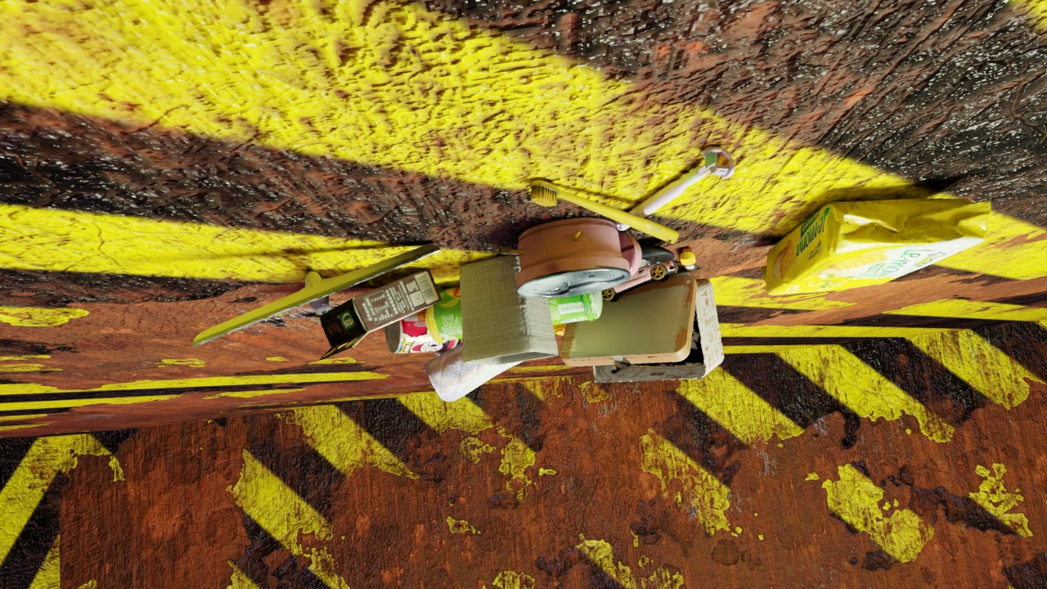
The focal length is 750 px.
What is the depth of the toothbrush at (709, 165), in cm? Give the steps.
Edges: (617, 222), (732, 158)
True span across the line of sight ~ 11.6 cm
Apparent span = sqrt((732 - 617)**2 + (222 - 158)**2) = 132 px
Depth = focal length * true span / apparent span = 750 * 11.6 / 132 = 65.9 cm
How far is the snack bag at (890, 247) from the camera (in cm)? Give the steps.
Edges: (768, 253), (984, 238)
True span across the line of sight ~ 24.4 cm
Apparent span = sqrt((984 - 768)**2 + (253 - 238)**2) = 217 px
Depth = focal length * true span / apparent span = 750 * 24.4 / 217 = 84.3 cm
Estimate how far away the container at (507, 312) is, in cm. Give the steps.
Edges: (507, 254), (507, 363)
True span across the line of sight ~ 12.5 cm
Apparent span = 363 - 254 = 109 px
Depth = focal length * true span / apparent span = 750 * 12.5 / 109 = 86.0 cm
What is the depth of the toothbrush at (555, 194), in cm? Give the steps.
Edges: (529, 188), (678, 238)
True span across the line of sight ~ 13.9 cm
Apparent span = sqrt((678 - 529)**2 + (238 - 188)**2) = 157 px
Depth = focal length * true span / apparent span = 750 * 13.9 / 157 = 66.4 cm
